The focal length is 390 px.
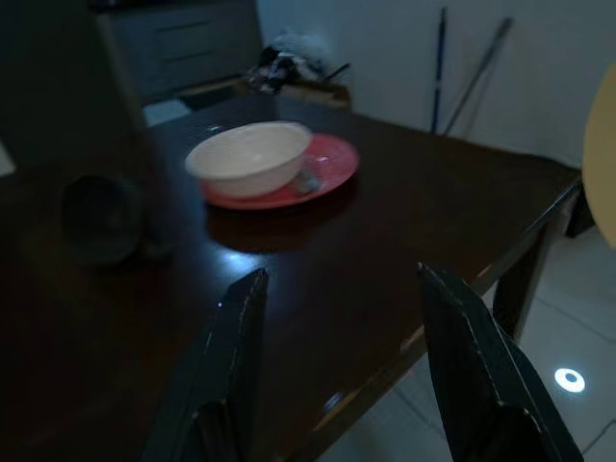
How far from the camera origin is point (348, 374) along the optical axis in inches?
10.99

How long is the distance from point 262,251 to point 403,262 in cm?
14.4

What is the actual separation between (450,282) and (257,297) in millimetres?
47

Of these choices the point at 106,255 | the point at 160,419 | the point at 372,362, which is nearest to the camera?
the point at 160,419

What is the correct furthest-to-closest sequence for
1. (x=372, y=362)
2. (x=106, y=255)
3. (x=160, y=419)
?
(x=106, y=255) > (x=372, y=362) > (x=160, y=419)

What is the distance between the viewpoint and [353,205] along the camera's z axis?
1.502 feet

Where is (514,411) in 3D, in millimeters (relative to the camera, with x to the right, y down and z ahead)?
(34, 30, 66)

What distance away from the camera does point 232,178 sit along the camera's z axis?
43.7 centimetres

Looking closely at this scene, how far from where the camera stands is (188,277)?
1.286ft

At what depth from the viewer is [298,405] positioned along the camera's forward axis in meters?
0.266

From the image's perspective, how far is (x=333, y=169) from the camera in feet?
1.703

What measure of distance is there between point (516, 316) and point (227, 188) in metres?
0.434

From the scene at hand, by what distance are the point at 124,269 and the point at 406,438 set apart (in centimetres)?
78.6

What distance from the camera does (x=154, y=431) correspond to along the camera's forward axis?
0.217 ft

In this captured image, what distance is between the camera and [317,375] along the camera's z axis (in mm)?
282

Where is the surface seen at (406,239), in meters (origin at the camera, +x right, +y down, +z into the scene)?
(0.095, 0.009, 0.395)

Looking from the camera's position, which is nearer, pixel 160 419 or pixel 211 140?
pixel 160 419

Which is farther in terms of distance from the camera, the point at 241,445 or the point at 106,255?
the point at 106,255

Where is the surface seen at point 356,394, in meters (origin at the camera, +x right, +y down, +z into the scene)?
(0.031, 0.112, 0.269)

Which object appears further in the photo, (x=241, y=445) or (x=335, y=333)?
(x=335, y=333)

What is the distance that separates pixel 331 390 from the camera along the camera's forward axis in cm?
27.1

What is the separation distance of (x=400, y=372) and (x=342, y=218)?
18.3 centimetres

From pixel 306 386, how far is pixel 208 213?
275 mm
